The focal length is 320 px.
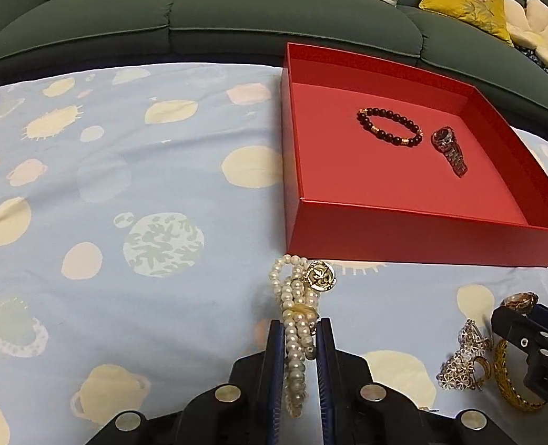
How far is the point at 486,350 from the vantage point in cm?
16.1

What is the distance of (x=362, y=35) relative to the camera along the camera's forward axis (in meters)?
0.749

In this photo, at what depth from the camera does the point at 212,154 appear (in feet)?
0.813

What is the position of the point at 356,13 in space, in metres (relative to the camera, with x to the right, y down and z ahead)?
(0.212, -0.589, 0.753)

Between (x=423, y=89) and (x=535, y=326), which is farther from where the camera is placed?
(x=423, y=89)

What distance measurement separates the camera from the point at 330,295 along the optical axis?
179mm

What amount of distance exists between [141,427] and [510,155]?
367 mm

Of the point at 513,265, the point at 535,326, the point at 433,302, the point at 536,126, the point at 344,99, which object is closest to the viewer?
the point at 535,326

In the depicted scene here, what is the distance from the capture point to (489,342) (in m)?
0.164

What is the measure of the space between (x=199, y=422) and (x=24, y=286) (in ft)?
0.557

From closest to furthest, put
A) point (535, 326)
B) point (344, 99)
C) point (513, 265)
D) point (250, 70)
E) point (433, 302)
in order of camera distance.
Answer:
point (535, 326) → point (433, 302) → point (513, 265) → point (344, 99) → point (250, 70)

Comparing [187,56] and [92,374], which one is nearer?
[92,374]

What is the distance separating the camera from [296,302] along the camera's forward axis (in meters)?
0.126

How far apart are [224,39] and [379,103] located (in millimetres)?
601

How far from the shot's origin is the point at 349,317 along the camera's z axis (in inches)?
6.75

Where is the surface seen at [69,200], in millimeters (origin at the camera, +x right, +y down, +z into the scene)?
(-151, -19, 207)

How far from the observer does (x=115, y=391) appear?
132 millimetres

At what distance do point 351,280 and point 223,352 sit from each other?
85 mm

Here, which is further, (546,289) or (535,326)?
(546,289)

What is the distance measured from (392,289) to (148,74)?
342 millimetres

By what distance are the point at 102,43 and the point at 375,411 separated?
3.285 ft

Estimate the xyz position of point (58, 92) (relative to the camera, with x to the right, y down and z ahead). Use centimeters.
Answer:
(-26.5, -16.4, 31.2)

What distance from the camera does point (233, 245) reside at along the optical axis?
7.71 inches
